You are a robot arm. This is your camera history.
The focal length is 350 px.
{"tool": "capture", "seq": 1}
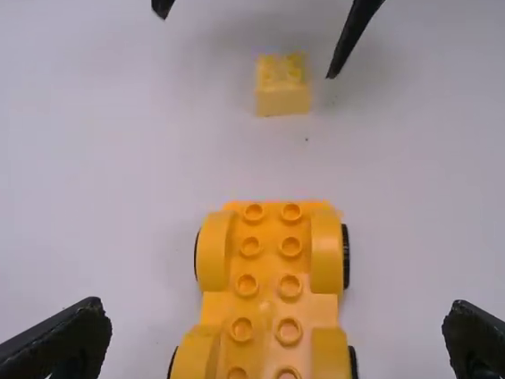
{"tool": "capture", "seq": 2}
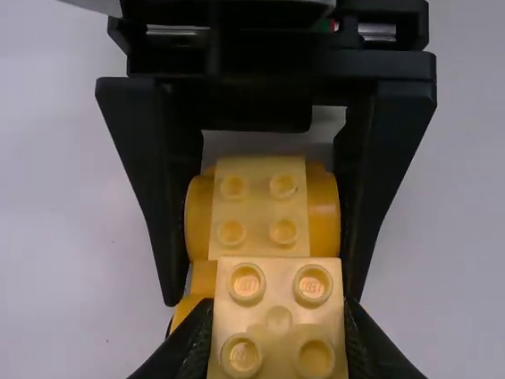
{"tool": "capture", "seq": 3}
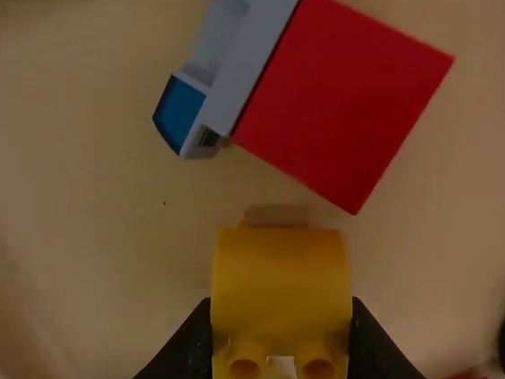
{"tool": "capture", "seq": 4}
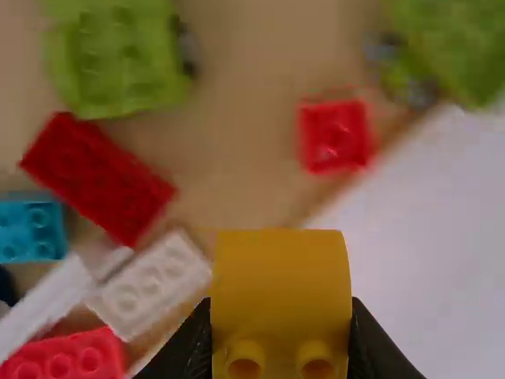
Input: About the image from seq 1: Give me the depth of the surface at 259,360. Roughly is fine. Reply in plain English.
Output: The surface at 259,360 has a depth from the camera of 11 cm.
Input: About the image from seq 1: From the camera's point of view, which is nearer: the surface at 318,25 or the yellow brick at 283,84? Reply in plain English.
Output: Of the surface at 318,25 and the yellow brick at 283,84, nearest the camera position is the yellow brick at 283,84.
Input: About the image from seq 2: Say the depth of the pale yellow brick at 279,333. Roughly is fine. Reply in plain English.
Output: The picture puts the pale yellow brick at 279,333 at a depth of 8 cm.
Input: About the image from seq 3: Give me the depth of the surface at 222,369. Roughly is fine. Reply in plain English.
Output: Seen from the camera, the surface at 222,369 lies at a depth of 6 cm.
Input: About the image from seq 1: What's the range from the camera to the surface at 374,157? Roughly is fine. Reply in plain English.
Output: In camera coordinates, the surface at 374,157 has a depth of 19 cm.
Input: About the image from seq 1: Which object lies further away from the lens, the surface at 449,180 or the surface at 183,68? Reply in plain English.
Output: When the surface at 449,180 and the surface at 183,68 are compared by camera distance, the farther is the surface at 183,68.
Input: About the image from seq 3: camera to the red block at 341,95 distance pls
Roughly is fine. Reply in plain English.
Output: The distance between the lens and the red block at 341,95 is 6 cm.
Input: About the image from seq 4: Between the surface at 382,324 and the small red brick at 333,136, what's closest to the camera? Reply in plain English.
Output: Of the two, the surface at 382,324 and the small red brick at 333,136, the one nearest the camera is the small red brick at 333,136.
